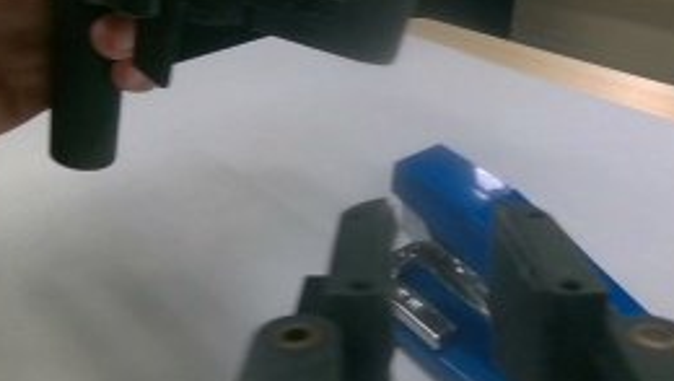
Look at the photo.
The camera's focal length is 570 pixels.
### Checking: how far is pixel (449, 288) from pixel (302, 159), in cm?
I get 15.9 centimeters.

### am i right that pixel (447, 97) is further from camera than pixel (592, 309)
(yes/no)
Yes.

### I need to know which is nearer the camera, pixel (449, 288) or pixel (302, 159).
Should be pixel (449, 288).

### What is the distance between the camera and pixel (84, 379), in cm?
It's about 21.1 centimeters away.

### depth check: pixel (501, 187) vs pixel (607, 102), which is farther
Pixel (607, 102) is further away.

